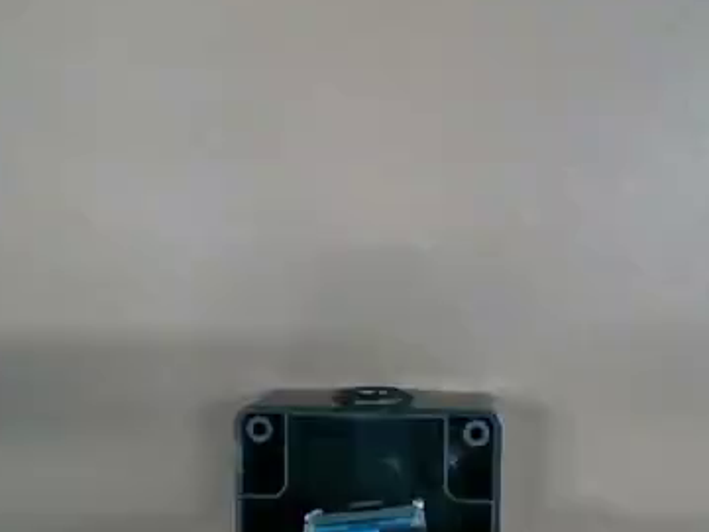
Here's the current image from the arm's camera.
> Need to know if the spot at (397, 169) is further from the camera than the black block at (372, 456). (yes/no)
Yes.
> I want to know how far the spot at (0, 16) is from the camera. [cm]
25.5 cm.
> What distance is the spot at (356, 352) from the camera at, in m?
0.236 m.
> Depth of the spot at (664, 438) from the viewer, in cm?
22.2 cm.
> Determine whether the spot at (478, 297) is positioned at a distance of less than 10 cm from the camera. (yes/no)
No.
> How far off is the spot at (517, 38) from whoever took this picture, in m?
0.231 m.
